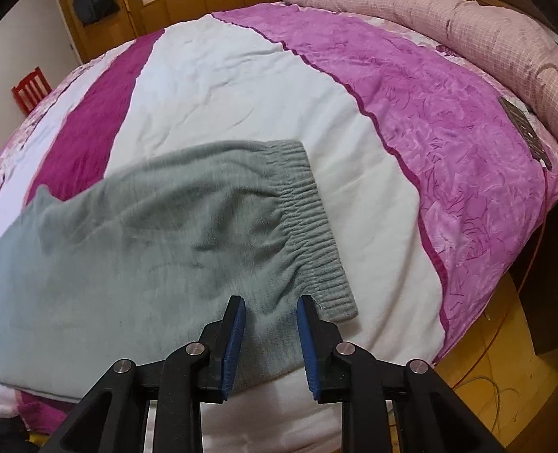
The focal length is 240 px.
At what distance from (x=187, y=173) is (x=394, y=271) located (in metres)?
0.146

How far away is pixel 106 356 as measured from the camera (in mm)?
110

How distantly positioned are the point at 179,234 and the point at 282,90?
0.684ft

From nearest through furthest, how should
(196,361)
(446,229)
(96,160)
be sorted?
(196,361), (446,229), (96,160)

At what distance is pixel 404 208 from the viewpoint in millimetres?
164

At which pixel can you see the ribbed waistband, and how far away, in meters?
[311, 220], 0.135 meters

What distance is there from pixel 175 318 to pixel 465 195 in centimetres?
24.8

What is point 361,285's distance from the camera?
13.9cm

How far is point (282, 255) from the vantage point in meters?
0.131

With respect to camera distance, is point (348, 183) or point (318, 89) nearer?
point (348, 183)

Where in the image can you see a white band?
(233,86)

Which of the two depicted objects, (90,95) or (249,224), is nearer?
(249,224)

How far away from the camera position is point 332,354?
72 mm

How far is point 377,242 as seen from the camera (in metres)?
0.152

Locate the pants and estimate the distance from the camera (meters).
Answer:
(134, 244), 0.143 meters

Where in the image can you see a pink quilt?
(470, 26)

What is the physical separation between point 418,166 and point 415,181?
19mm

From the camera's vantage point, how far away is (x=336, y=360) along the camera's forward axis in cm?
7.1

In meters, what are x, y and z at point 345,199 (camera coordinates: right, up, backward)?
(0.048, 0.019, -0.170)

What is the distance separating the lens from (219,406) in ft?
0.328

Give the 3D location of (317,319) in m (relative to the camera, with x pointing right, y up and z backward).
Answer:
(0.016, -0.039, -0.096)

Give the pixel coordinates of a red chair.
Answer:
(31, 90)
